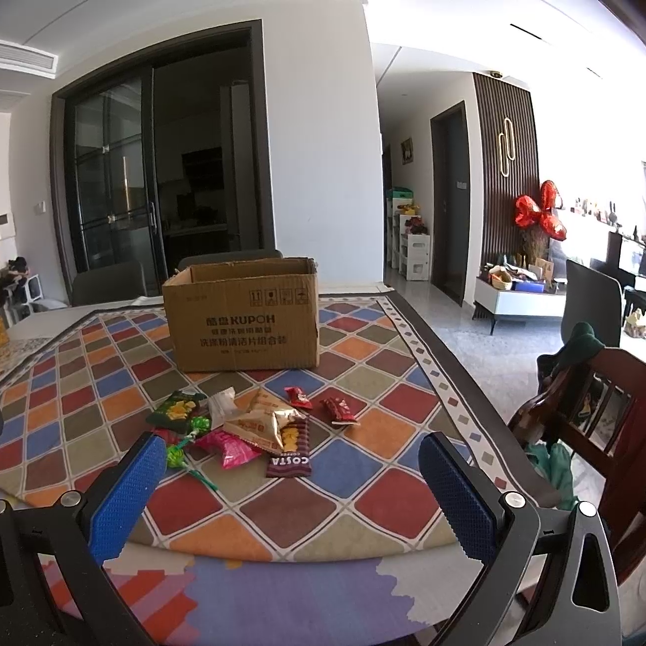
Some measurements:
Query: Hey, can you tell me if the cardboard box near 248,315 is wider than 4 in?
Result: Yep
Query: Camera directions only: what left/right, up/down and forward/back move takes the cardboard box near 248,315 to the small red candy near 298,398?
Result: Right: 2.7 in, then down: 4.3 in, then back: 1.8 in
